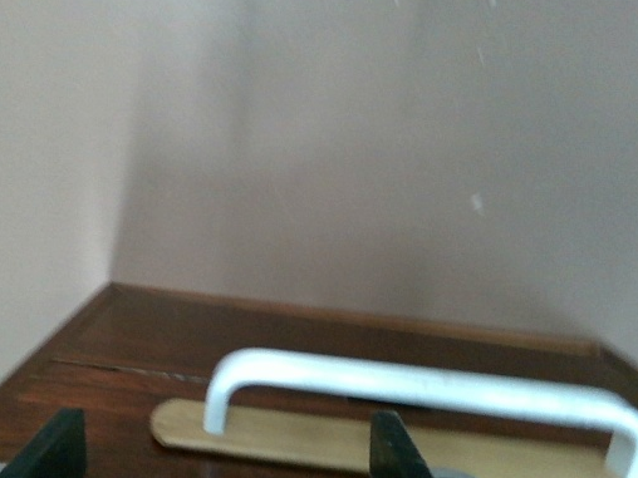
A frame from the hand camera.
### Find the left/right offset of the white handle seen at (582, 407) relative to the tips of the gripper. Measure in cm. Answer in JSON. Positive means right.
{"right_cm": 13.0}

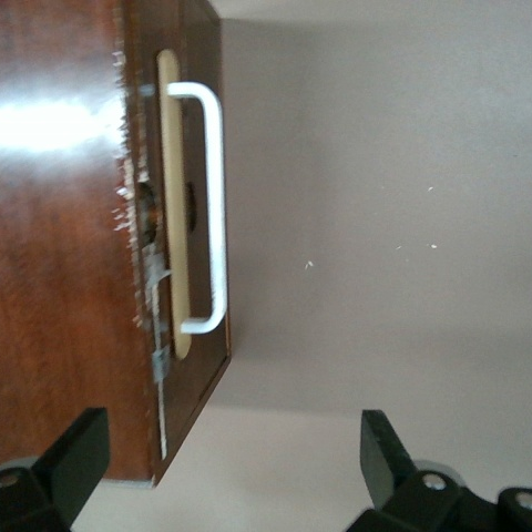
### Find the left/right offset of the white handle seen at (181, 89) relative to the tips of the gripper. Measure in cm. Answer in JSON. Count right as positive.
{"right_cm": -4.1}

